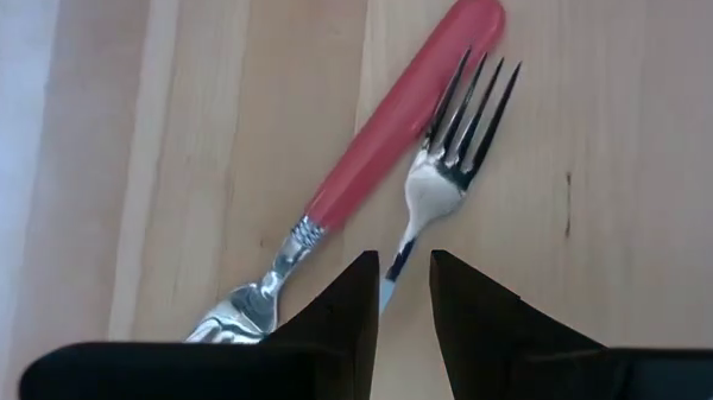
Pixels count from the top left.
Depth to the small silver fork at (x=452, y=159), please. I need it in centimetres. That's 13 centimetres.
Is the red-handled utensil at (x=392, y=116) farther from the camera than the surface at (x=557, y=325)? yes
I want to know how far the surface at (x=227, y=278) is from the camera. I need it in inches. It's about 6 inches away.
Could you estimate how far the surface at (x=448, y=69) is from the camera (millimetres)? Maybe 129 millimetres.
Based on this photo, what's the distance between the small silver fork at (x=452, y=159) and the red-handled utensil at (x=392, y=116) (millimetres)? Somewhere around 25 millimetres.
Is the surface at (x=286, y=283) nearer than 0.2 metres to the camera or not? yes
